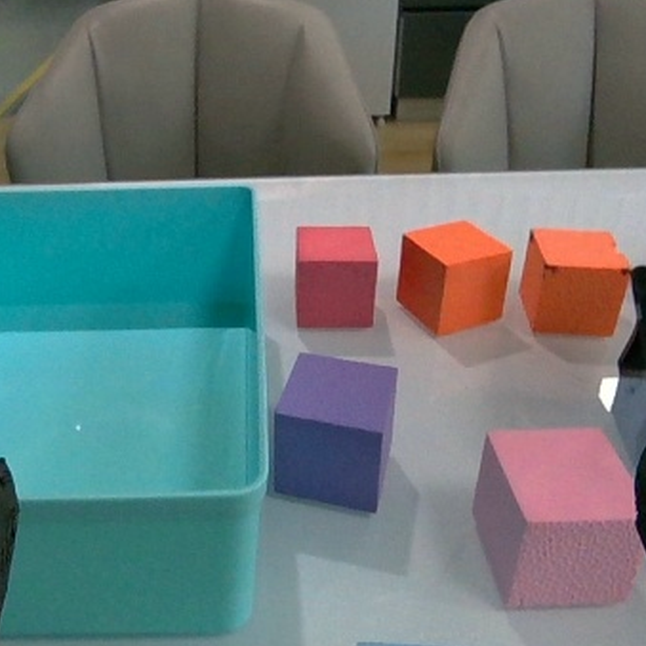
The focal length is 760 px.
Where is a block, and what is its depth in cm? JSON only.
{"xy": [555, 490], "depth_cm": 34.7}
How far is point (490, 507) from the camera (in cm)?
38.4
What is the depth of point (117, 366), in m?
0.55
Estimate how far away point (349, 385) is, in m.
0.42
